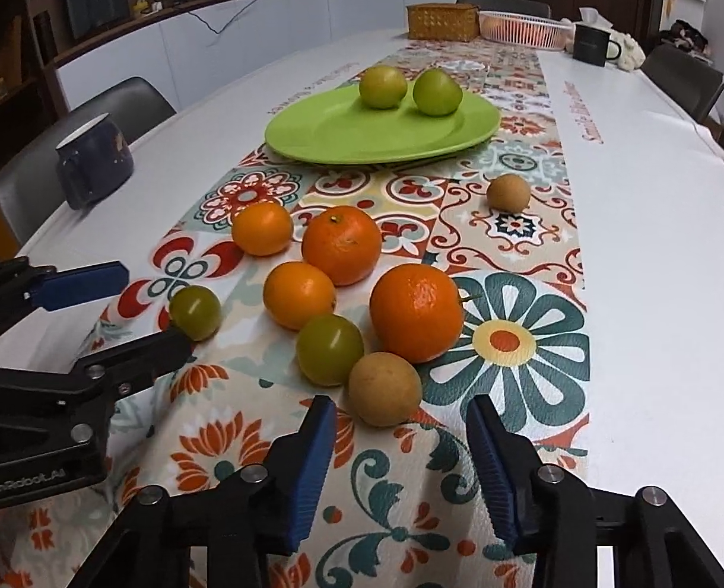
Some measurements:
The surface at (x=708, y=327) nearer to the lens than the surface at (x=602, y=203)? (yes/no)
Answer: Yes
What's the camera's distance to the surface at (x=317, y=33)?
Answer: The depth is 156.9 cm.
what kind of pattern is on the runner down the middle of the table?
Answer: colorful floral tile pattern
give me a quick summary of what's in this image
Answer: Black robot grippers reach over a long white table with a patterned runner, where orange, green and tan round fruits are scattered in front of a green plate holding two more fruits, with dark mugs and baskets further out.
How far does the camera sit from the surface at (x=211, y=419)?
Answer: The surface at (x=211, y=419) sits about 14.9 cm away.
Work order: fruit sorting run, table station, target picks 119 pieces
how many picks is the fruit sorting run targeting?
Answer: The target is 119 pieces.
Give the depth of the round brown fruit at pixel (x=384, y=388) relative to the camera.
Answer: About 12.6 cm.
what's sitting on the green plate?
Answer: Two round yellow-green fruits are on the green plate.
